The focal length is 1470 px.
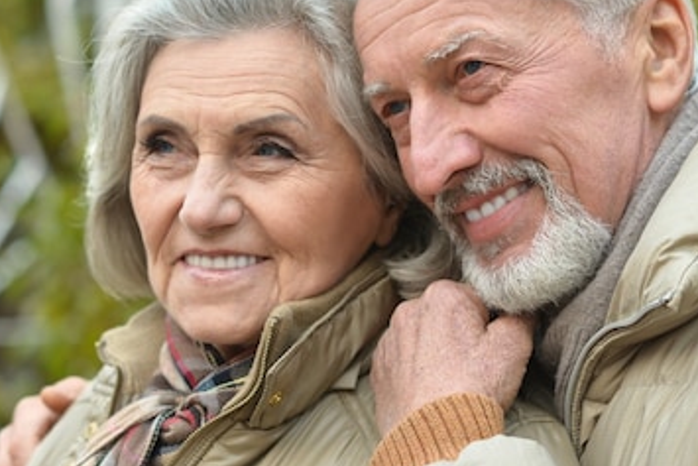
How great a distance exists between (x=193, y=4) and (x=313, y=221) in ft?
1.26

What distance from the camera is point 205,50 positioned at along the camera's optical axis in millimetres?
2180

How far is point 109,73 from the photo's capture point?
7.64 feet

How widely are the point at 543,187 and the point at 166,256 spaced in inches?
24.2

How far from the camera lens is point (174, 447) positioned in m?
2.15

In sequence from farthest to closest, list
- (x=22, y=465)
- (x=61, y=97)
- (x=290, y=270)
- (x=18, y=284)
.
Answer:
1. (x=61, y=97)
2. (x=18, y=284)
3. (x=22, y=465)
4. (x=290, y=270)

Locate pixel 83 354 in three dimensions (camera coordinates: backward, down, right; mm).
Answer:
(-4678, 390, -849)

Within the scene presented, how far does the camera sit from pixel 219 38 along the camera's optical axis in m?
2.18

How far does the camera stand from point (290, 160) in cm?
215

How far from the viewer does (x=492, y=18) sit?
6.37ft

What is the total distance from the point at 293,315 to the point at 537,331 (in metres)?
0.34

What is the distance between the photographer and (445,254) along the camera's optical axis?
2203mm

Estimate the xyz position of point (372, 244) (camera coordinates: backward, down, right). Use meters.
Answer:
(-2.27, 0.02, 0.04)

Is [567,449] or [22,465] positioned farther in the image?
[22,465]

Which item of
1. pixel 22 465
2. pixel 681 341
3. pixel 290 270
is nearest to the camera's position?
pixel 681 341

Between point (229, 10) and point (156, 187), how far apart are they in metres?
0.29

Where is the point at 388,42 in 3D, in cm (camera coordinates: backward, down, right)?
(-202, -26, 5)

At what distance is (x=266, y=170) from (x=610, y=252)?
517 mm

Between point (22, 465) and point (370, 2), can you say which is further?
point (22, 465)

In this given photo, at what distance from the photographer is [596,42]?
1949 mm

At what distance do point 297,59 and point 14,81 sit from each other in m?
4.97

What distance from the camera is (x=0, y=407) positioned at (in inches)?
222

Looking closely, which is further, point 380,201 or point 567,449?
point 380,201
